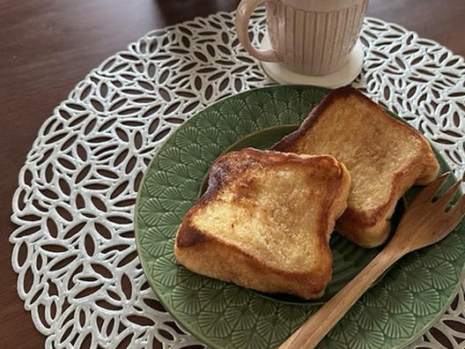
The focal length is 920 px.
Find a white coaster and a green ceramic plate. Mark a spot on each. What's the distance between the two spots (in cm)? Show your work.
White coaster: at (316, 80), depth ~ 74.3 cm
Green ceramic plate: at (280, 313), depth ~ 57.6 cm
Gap across the image ~ 15.9 cm
Depth gap = 74.3 - 57.6 = 16.7 cm
Straight-line distance = sqrt(gap across the image**2 + depth gap**2) = sqrt(15.9**2 + 16.7**2) = 23.1 cm
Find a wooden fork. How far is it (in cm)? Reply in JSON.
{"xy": [402, 242], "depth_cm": 60.9}
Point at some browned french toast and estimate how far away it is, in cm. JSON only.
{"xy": [266, 220], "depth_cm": 60.4}
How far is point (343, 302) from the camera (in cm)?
57.5
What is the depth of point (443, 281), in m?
0.594
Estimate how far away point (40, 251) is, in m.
0.622
